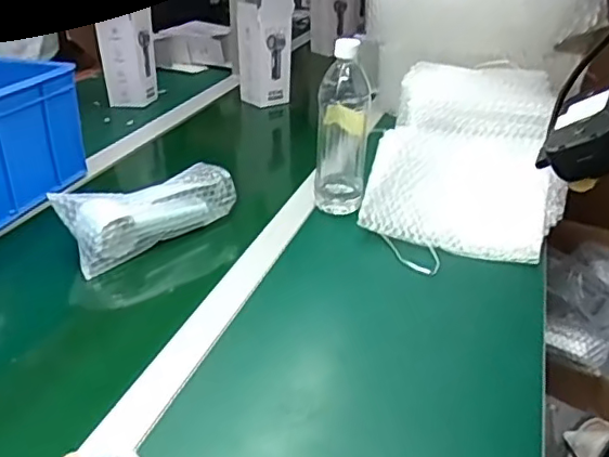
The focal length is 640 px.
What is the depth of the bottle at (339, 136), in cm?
84.1
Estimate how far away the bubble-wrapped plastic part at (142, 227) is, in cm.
78.2
